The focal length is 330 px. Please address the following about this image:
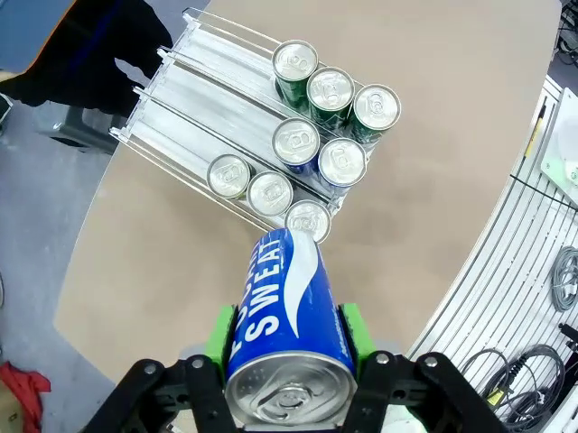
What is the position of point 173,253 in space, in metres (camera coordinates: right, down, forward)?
(-0.189, 0.056, 0.503)

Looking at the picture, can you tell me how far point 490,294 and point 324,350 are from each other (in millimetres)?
645

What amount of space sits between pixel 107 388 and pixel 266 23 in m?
1.961

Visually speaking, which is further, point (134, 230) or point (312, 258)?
point (134, 230)

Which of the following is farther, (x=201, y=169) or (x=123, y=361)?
(x=123, y=361)

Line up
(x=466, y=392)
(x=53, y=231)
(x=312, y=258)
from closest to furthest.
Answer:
(x=466, y=392), (x=312, y=258), (x=53, y=231)

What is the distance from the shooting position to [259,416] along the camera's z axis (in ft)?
0.348

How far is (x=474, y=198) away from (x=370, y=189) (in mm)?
172

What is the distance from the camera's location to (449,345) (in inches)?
23.53

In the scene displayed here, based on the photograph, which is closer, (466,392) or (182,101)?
(466,392)

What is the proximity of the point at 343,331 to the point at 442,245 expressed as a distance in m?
0.396

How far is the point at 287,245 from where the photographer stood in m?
0.179

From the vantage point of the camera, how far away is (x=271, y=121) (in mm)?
472

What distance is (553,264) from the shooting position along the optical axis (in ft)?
1.854

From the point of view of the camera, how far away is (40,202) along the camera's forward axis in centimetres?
149.1

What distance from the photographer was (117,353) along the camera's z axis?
52.3 cm

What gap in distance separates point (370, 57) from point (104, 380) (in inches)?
78.14

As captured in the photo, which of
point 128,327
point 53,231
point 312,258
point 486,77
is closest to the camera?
point 312,258

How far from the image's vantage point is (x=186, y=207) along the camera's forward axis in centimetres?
49.7

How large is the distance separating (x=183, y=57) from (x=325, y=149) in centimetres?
33.1

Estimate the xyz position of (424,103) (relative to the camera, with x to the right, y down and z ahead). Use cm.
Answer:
(20.8, -18.0, 45.5)

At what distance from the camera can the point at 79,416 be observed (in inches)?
60.78

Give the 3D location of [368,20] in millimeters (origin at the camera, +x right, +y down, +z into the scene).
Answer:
(129, -326, 454)
